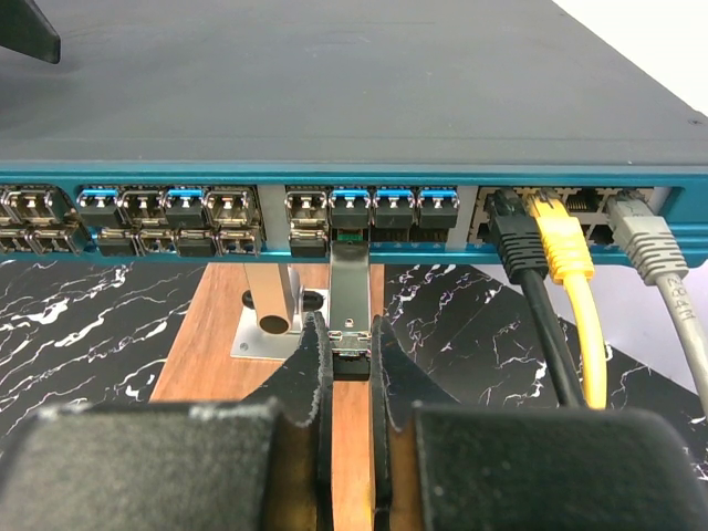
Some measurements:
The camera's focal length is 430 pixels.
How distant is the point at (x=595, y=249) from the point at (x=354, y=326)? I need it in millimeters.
102 mm

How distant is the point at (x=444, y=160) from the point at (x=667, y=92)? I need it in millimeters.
118 mm

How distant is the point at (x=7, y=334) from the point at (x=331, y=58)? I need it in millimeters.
489 mm

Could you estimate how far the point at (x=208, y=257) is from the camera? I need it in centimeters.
15.4 cm

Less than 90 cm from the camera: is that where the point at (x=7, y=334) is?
Yes

